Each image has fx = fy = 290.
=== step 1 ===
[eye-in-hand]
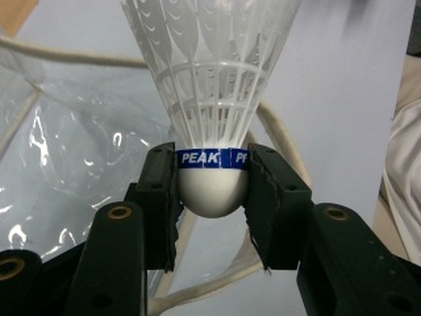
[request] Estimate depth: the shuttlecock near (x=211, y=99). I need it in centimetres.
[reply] Roughly 8.3 cm
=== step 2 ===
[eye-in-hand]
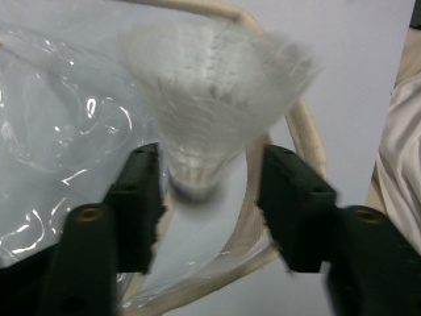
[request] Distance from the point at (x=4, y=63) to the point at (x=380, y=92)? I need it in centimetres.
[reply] Roughly 42.0 cm
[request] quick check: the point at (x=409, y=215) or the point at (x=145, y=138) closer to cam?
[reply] The point at (x=145, y=138)
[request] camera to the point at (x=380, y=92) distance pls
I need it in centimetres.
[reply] Roughly 34.7 cm
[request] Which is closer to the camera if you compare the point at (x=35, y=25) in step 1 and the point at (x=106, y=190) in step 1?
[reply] The point at (x=106, y=190) in step 1
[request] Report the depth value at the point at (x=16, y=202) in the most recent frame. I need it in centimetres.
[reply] Roughly 25.9 cm
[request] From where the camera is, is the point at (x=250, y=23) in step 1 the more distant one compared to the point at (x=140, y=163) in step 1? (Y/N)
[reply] N
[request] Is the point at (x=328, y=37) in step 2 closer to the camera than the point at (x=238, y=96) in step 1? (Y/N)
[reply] N
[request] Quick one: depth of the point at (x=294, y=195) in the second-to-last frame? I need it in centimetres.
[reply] Roughly 7.4 cm
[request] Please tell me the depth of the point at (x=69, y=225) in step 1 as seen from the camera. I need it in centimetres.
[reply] Roughly 30.2 cm
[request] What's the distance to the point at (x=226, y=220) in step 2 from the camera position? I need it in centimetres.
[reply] Roughly 28.7 cm
